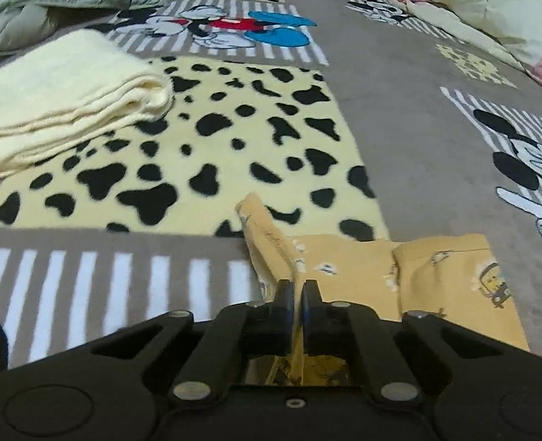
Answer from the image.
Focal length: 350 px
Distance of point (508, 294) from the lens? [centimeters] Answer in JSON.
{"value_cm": 19.9}
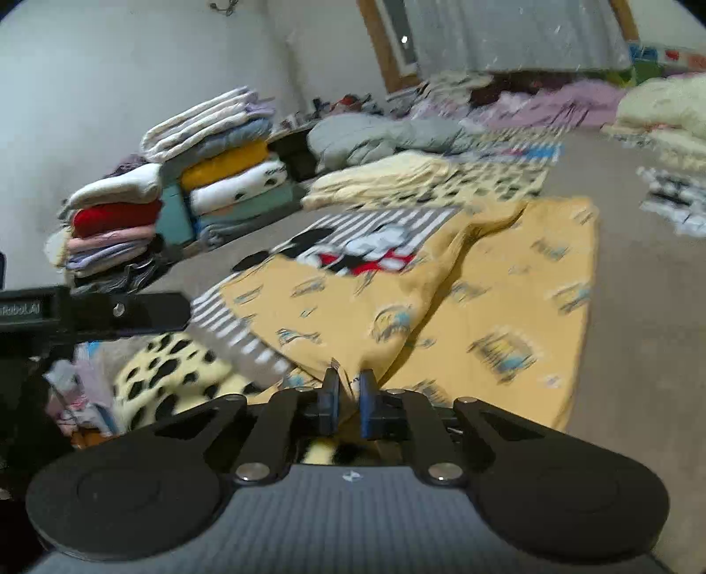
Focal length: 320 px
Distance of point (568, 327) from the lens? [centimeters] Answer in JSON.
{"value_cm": 15.7}
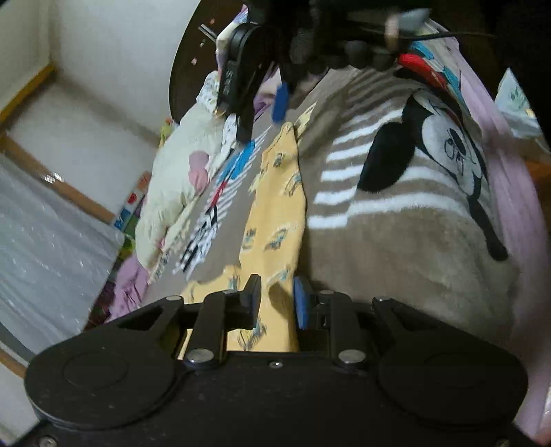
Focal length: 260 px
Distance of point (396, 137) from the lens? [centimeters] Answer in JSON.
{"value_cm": 15.5}
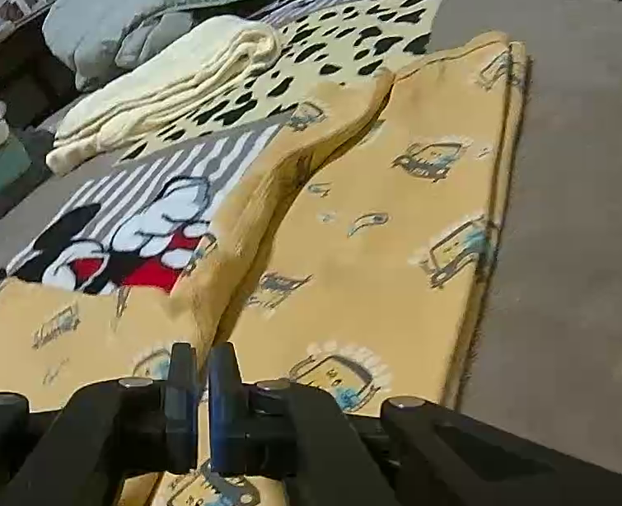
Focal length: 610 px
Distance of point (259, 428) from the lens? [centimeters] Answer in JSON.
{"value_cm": 9.7}
